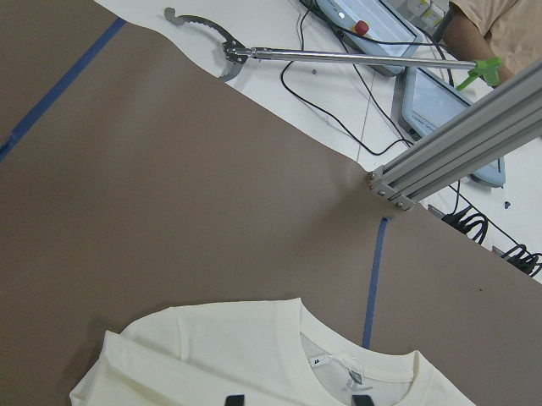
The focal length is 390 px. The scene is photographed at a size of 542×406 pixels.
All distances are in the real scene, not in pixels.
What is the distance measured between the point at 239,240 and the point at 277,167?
0.113m

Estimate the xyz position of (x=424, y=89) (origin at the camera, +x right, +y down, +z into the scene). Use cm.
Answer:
(34.6, -26.3, 89.0)

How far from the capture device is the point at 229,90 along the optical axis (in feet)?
1.588

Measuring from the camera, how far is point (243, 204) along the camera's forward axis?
1.400 ft

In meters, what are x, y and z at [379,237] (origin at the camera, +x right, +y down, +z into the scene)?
(0.139, 0.041, 0.506)

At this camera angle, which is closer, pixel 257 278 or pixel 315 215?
pixel 257 278

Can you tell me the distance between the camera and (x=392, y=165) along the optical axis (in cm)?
50.7

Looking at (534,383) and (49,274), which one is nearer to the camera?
(49,274)

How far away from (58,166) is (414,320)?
421 millimetres

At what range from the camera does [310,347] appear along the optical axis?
1.287 feet

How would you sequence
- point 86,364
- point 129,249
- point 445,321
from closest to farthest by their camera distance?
1. point 86,364
2. point 129,249
3. point 445,321

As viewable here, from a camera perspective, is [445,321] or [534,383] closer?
[445,321]

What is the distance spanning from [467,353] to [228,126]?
41.1cm

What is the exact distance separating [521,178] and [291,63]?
673 millimetres

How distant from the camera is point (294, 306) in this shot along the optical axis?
0.402 meters

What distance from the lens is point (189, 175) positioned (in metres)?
0.409

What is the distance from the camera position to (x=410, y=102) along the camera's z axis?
83.3 cm

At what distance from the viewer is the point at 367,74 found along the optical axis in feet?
2.791

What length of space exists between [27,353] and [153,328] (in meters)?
0.091

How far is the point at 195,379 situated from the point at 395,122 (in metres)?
0.674

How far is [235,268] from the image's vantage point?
1.281 ft

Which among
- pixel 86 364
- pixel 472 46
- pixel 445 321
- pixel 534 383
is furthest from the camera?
pixel 472 46

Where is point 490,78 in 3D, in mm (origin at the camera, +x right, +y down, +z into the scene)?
(560, -325, 1004)
